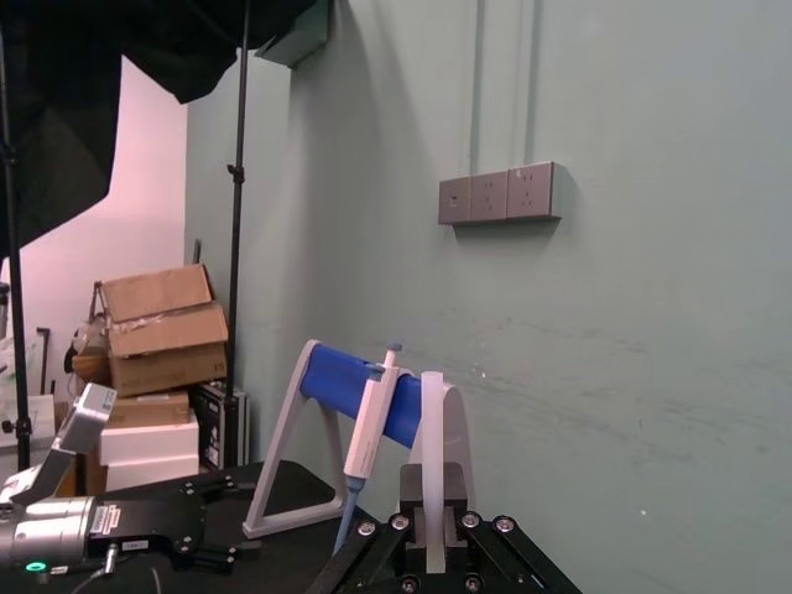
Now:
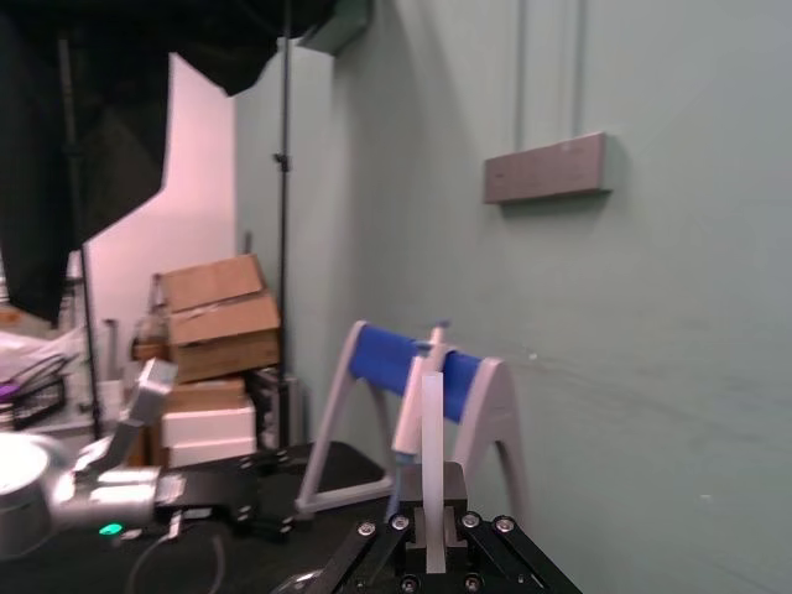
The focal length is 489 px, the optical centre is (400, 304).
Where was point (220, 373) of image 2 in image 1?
[164, 386]
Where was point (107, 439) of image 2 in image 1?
[33, 469]
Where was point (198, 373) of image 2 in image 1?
[140, 386]
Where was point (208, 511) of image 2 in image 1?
[145, 543]
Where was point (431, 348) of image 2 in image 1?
[383, 371]
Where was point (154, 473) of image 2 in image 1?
[86, 503]
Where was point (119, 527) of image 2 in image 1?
[47, 563]
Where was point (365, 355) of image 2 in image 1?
[317, 375]
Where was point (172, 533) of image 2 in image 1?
[106, 568]
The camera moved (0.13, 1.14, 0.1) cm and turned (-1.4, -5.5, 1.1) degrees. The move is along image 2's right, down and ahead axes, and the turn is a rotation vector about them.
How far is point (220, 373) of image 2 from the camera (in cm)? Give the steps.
In image 1: (164, 386)
Lens distortion: small
With the camera's turn undone = (164, 386) rotated by (1.4, 5.5, -1.1) degrees = (222, 375)
Shift in x = 222 − 220 = 2 px, too small to triangulate
Depth ≈ 187.0 cm
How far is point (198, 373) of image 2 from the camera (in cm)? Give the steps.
In image 1: (140, 386)
Lens distortion: small
With the camera's turn undone = (140, 386) rotated by (1.4, 5.5, -1.1) degrees = (200, 375)
Shift in x = 200 − 198 = 2 px, too small to triangulate
Depth ≈ 184.0 cm
